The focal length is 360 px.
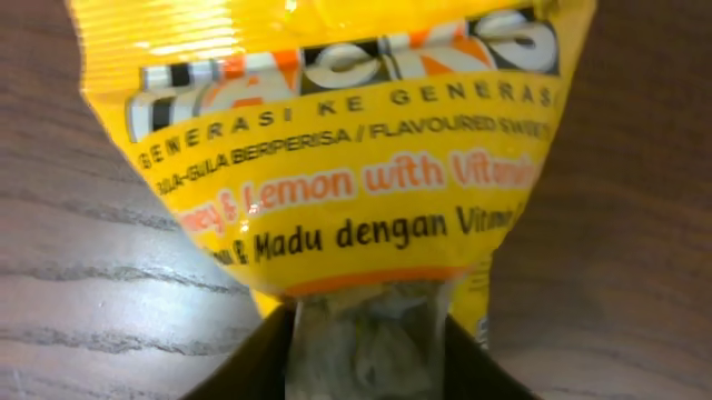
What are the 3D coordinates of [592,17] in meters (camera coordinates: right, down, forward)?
(0.066, -0.050, 0.098)

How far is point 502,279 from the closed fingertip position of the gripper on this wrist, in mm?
52

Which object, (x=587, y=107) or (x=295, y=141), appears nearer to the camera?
(x=295, y=141)

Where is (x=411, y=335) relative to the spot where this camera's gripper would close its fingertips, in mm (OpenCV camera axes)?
(12, -7, -21)

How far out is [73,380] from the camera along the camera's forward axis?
4.80 inches

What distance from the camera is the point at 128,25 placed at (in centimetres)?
9.9

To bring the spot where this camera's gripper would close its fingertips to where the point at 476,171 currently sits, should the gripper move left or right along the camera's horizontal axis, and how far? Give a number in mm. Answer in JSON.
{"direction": "right", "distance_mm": 26}

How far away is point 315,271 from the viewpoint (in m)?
0.075

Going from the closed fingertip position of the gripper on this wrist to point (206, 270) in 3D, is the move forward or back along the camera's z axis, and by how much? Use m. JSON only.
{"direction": "forward", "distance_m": 0.019}

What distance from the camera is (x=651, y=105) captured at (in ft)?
0.340

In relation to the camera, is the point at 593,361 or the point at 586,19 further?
the point at 593,361

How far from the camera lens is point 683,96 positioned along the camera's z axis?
0.103 metres

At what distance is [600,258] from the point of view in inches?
4.42

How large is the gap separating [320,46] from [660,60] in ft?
0.314

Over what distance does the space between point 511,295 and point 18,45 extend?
0.165 meters

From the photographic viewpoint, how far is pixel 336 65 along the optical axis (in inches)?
3.47

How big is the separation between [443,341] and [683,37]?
0.108 m

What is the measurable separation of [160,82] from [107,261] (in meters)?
0.060

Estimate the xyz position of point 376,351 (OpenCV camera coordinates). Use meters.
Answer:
(0.005, 0.031, 0.073)

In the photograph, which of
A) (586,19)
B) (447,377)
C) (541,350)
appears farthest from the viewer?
(541,350)

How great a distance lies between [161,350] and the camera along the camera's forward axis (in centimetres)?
12.0

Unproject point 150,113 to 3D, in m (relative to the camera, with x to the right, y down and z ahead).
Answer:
(-0.049, -0.021, 0.088)

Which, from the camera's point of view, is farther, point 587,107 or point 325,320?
point 587,107

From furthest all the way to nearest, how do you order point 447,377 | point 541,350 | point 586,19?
point 541,350 > point 586,19 > point 447,377

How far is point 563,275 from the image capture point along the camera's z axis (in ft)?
0.372

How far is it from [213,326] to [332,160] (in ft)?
0.252
